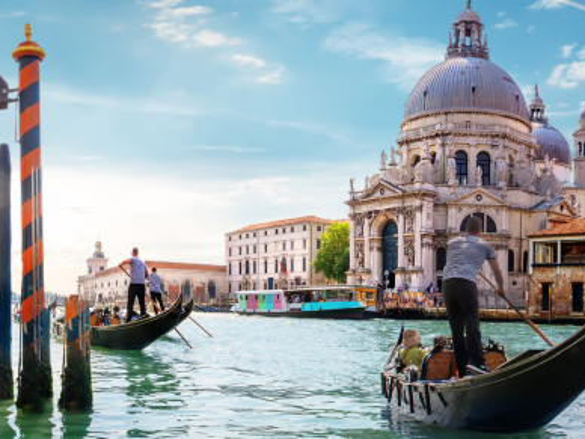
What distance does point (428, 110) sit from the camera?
49400mm

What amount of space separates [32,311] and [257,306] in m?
39.6

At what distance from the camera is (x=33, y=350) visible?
748 centimetres

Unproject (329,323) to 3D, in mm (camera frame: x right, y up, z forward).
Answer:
(1477, -4168, 33195)

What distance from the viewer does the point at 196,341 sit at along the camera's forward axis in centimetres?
2033

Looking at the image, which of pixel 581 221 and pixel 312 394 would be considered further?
pixel 581 221

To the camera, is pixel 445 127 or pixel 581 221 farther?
pixel 445 127

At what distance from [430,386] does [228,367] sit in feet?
21.1

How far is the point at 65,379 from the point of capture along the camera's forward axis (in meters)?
7.72

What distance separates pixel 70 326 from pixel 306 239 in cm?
5812

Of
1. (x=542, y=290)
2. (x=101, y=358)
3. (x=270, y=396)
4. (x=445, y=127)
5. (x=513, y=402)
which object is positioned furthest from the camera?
(x=445, y=127)

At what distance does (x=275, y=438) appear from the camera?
6.97 m

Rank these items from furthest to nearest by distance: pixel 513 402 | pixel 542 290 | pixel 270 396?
pixel 542 290
pixel 270 396
pixel 513 402

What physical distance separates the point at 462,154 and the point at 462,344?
1690 inches

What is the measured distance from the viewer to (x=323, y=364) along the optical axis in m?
13.7

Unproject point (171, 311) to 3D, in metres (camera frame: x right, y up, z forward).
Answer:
(-2.22, -1.68, 15.07)

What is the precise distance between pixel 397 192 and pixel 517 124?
9.84 m

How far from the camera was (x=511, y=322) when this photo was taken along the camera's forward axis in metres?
34.5

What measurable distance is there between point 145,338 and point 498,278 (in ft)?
32.3

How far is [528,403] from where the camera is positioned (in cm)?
659

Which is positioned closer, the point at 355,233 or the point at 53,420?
the point at 53,420

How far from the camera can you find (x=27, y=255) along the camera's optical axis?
23.7ft

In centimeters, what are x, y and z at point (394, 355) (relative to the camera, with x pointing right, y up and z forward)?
(115, -153, 937)
